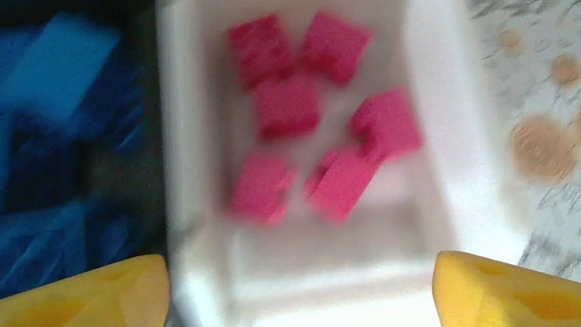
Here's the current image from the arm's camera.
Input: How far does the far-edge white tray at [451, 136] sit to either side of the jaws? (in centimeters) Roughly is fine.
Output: Right: 6 cm
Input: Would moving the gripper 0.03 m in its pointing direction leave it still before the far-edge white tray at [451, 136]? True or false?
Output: True
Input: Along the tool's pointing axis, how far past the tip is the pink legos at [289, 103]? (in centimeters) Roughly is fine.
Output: About 11 cm
